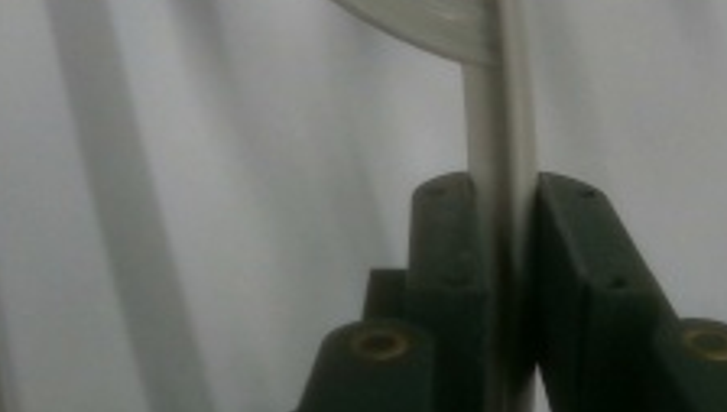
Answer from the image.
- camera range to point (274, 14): 6 inches.
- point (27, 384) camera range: 6 inches.
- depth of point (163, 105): 6 inches.
